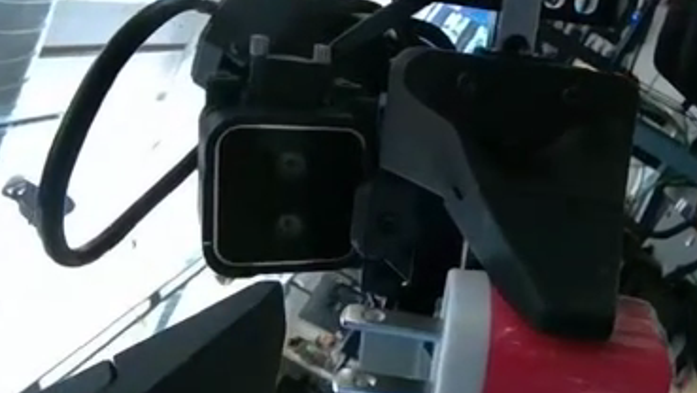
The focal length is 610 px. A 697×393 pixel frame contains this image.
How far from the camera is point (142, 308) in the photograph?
4.417 meters

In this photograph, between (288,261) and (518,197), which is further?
(288,261)

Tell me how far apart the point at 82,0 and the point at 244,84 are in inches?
136.61

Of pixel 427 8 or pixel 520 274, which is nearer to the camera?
pixel 520 274

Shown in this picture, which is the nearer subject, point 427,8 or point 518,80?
point 518,80

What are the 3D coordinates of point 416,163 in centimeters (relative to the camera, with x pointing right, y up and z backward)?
(1.6, 0.8, -13.9)

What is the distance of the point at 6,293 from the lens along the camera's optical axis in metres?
3.455

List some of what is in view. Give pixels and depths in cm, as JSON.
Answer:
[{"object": "charger", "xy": [565, 382], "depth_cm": 8.2}]

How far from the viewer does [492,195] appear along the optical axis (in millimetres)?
110

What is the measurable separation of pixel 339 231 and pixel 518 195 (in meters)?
0.088

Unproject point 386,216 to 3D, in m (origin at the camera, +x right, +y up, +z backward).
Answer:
(0.011, -0.006, -0.179)

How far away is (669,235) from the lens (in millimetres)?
536

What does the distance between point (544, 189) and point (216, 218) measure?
10.2cm

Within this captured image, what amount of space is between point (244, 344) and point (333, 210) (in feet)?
0.360

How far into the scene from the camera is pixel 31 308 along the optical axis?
11.952 ft

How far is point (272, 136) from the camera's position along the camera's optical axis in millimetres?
180

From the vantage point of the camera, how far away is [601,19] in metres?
0.151

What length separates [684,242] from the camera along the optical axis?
55.5 centimetres
